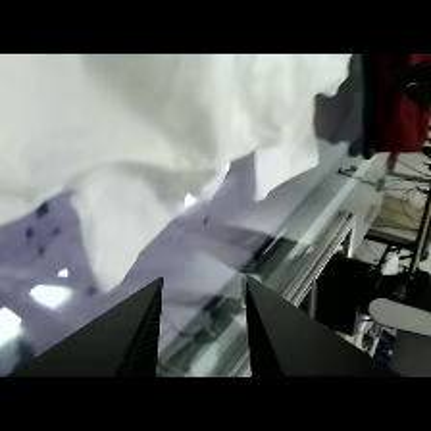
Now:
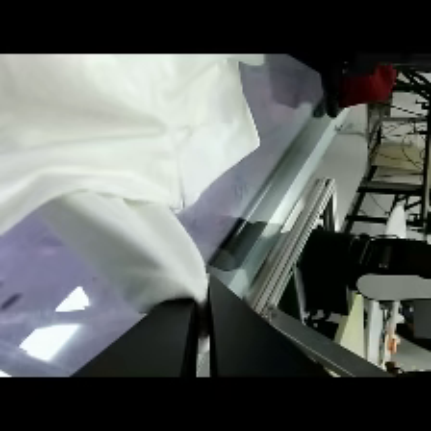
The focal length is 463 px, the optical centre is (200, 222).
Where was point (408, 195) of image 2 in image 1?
[401, 247]
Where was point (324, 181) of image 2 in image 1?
[346, 215]
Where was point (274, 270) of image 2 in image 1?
[294, 285]
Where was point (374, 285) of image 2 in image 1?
[380, 316]
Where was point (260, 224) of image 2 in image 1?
[290, 242]
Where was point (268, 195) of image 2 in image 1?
[303, 216]
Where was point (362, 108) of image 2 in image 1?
[387, 156]
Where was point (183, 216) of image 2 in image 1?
[240, 218]
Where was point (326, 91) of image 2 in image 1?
[363, 133]
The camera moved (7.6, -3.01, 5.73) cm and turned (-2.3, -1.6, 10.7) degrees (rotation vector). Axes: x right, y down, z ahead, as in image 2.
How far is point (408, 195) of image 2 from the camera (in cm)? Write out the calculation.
Match in image 1: (401, 247)
Lens distortion: small
Without the rotation = (401, 247) rotated by (2.3, 1.6, -10.7) degrees = (416, 189)
Shift in x = 416 − 408 = 8 px, too small to triangulate
Estimated depth ≈ 326.7 cm
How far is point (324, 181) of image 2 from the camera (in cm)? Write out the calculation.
Match in image 1: (346, 215)
Lens distortion: small
Without the rotation = (346, 215) rotated by (2.3, 1.6, -10.7) degrees = (355, 168)
Shift in x = 355 − 324 = 31 px
Pixels from centre = 355 − 200 = 155 px
Depth = (focal length × move right − pixels from centre × move ahead) / shift = (463 × 7.6 − 155 × 5.73) / 31 = (3518.8 − 888.15) / 31 = 2630.65 / 31 = 84.9 cm
